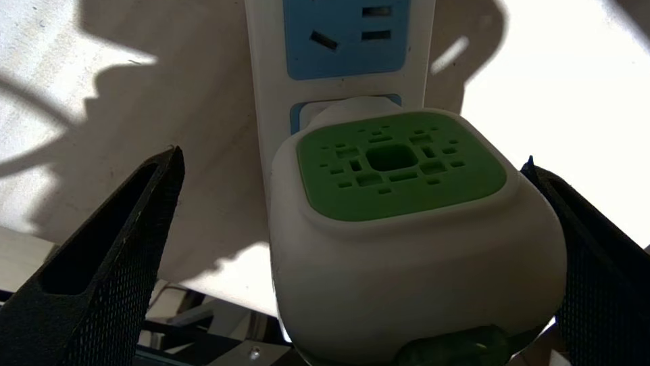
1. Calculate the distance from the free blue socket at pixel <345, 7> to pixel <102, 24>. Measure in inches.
The free blue socket at pixel <345, 7> and pixel <102, 24> sit about 3.0in from each other.
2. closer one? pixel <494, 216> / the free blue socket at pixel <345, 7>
Of pixel <494, 216> and the free blue socket at pixel <345, 7>, the one in front from the camera's view is pixel <494, 216>.
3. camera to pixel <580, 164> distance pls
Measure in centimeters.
From where the picture was taken, pixel <580, 164> is about 19.8cm away.
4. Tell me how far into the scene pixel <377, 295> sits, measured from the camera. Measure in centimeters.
Pixel <377, 295> is at a depth of 6.9cm.
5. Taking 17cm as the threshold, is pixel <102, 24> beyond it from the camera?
No
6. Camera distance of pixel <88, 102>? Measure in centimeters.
Pixel <88, 102> sits 14.3cm from the camera.
